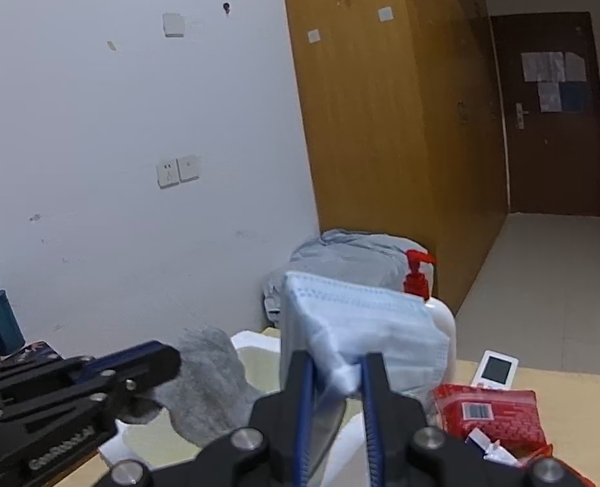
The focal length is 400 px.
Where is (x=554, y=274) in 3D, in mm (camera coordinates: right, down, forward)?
(1673, 190, 2210)

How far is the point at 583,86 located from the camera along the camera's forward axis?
2801 mm

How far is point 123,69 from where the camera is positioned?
3.532 ft

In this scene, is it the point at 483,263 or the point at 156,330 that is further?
the point at 483,263

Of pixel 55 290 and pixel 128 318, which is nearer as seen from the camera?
pixel 55 290

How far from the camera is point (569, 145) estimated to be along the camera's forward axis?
120.97 inches

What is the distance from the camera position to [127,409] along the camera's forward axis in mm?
184

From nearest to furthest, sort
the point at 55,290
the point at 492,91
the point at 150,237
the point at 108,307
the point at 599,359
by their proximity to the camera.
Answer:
the point at 55,290
the point at 108,307
the point at 150,237
the point at 599,359
the point at 492,91

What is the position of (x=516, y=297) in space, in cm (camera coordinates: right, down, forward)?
(126.3, 31.0, 204.8)

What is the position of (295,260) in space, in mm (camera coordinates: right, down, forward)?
(-22, 77, 1745)

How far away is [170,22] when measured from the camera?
118.9 centimetres

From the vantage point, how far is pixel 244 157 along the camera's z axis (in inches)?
60.43

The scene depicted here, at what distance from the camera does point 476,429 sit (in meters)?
0.313

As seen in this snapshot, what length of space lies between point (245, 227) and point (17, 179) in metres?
0.903

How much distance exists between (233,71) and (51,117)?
2.492 ft

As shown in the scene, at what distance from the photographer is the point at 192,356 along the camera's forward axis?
8.94 inches

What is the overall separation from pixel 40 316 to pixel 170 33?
100.8cm

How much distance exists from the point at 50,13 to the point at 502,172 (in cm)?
354.1

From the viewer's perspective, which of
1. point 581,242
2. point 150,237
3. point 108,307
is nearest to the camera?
point 108,307

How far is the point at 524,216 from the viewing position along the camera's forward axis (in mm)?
3494

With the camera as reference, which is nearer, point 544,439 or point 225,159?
point 544,439

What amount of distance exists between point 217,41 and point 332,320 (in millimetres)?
1529

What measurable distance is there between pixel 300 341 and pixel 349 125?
1.687 meters
